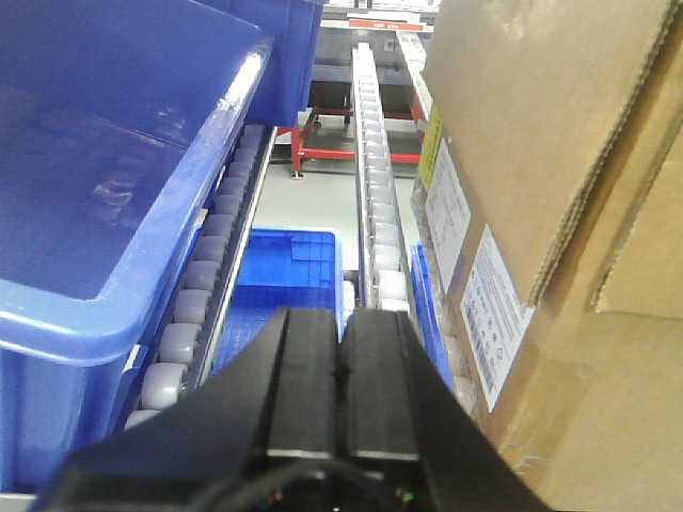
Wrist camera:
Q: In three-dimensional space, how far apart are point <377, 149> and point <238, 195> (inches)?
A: 7.9 inches
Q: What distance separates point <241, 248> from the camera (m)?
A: 0.504 meters
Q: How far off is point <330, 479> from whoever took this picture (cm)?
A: 7.4 centimeters
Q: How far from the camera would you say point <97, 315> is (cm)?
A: 18.6 centimeters
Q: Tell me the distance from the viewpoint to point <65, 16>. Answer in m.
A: 0.550 meters
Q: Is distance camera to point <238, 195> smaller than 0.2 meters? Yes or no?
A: no
